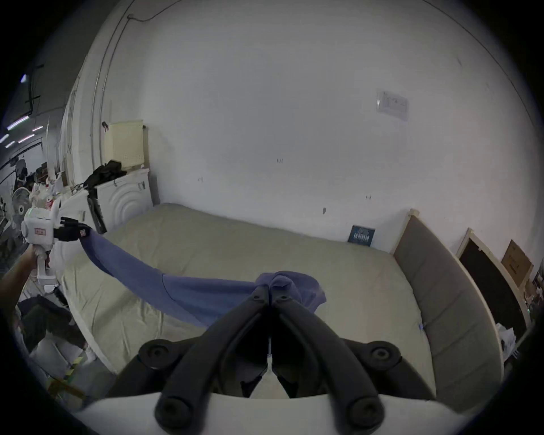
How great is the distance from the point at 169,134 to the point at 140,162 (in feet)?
1.42

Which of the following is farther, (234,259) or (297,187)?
(297,187)

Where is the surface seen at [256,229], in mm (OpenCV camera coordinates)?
(-105, 80, 1101)

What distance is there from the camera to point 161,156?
1226 millimetres

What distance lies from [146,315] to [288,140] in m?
1.15

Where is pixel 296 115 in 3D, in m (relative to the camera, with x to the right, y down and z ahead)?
(0.149, -0.625, 0.849)

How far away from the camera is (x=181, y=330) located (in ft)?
1.33

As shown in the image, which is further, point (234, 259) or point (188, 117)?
point (188, 117)

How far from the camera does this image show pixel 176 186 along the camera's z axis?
130.1 centimetres

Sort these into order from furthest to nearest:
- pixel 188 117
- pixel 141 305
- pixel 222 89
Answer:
pixel 188 117 → pixel 222 89 → pixel 141 305

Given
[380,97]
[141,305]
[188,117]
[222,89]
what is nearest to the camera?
[141,305]

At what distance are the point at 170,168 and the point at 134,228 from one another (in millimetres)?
651

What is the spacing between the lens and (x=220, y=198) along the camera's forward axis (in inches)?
48.05

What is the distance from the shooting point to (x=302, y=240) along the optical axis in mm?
1023

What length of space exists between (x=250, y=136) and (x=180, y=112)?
0.70 meters

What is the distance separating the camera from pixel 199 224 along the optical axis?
106.8 centimetres

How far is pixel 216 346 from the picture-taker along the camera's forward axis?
0.158ft

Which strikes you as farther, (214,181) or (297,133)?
(214,181)

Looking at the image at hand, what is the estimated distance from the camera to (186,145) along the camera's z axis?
3.661 feet

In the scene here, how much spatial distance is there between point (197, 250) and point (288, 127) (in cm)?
90.0

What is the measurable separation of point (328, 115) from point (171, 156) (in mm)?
1303

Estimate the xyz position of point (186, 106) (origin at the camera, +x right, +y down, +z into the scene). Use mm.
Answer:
(-689, -896, 974)

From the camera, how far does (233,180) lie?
1.13 meters
